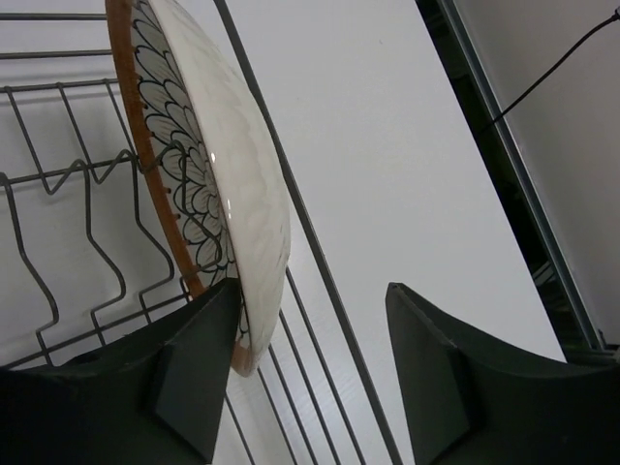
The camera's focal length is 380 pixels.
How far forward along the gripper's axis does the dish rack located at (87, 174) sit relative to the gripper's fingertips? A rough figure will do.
5 inches
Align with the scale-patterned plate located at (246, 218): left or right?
Left
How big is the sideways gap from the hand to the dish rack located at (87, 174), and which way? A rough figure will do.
Left by 7 inches
